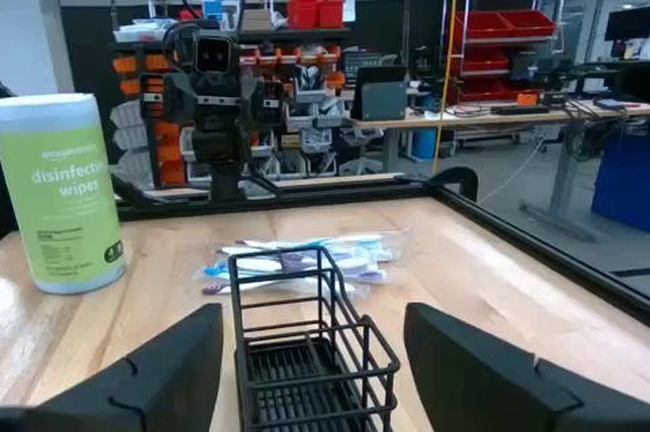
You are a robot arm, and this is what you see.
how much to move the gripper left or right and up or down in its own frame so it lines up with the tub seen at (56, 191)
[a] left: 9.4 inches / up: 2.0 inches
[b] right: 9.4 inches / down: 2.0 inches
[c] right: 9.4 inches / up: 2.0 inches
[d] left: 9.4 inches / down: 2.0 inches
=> [d] left: 9.4 inches / down: 2.0 inches
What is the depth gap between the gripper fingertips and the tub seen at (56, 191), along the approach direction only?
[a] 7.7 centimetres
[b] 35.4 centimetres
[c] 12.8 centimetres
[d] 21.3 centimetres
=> [b] 35.4 centimetres
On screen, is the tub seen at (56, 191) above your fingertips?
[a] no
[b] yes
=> [b] yes
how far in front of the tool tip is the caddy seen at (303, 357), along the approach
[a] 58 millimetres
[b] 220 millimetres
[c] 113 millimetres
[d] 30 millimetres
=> [b] 220 millimetres
